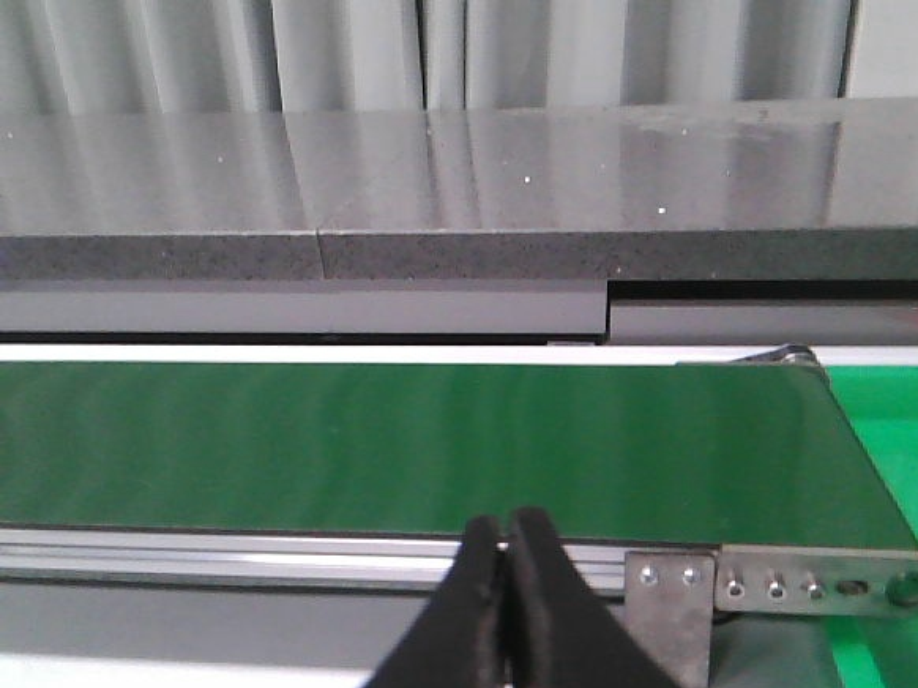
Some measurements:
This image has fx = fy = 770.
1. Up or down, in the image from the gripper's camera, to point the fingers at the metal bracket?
Down.
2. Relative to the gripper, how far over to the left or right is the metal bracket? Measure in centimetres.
6.0 cm right.
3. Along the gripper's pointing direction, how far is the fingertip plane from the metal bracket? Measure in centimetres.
15.2 cm.
